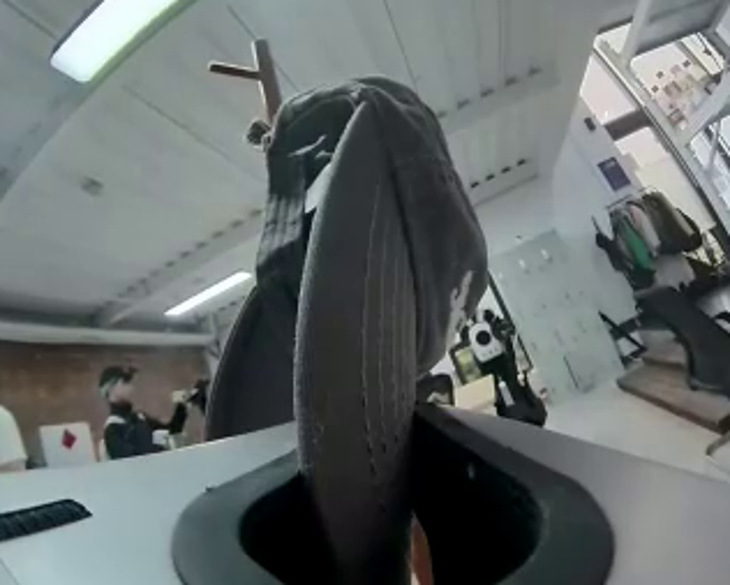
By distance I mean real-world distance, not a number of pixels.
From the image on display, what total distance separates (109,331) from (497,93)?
4.821 m

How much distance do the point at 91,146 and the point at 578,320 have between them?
456.9 centimetres

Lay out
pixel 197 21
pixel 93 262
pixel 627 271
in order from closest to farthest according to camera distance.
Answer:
pixel 197 21 < pixel 93 262 < pixel 627 271

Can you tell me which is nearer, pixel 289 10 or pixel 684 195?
pixel 289 10

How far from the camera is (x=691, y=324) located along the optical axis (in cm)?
109.2

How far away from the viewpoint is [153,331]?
4.296 m

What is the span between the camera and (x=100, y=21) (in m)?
0.843

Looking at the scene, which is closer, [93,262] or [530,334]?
[93,262]

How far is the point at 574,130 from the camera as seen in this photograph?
371.5cm

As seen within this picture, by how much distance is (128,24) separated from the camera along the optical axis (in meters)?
0.899

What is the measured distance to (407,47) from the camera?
5.960 feet

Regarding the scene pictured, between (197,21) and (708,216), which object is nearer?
(197,21)

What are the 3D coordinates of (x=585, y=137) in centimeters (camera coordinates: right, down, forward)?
(282.9, -193.2, 365.2)

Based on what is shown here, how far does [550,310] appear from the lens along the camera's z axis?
141.36 inches

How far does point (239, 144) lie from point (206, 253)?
148.3 cm

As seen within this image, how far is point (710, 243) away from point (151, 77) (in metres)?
5.685

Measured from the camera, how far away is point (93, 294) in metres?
3.487

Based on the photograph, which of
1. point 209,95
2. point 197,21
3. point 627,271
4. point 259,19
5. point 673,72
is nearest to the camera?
point 673,72

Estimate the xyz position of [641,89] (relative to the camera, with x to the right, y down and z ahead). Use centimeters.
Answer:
(108.5, -77.3, 97.4)

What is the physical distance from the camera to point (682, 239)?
113.52 inches

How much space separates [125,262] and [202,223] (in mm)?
968

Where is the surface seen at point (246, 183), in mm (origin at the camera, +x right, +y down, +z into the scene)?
(-977, -857, 2672)

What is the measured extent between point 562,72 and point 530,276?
219.7 cm
